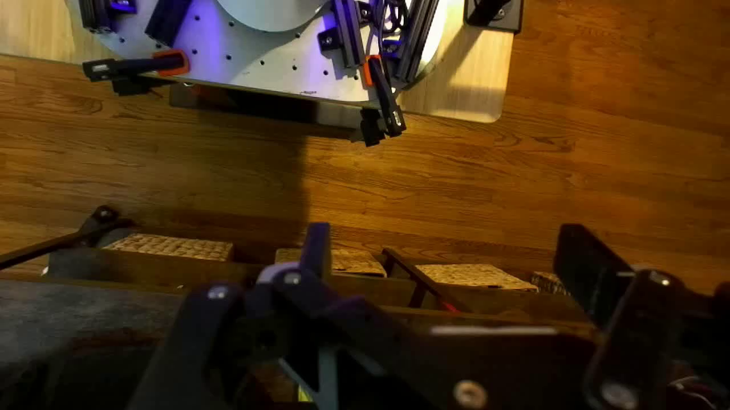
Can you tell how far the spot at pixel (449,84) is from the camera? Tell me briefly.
Roughly 0.62 metres from the viewpoint.
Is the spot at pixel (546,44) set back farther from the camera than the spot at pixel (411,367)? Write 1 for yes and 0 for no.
1
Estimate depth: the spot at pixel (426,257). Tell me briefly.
It's about 1.59 metres away.
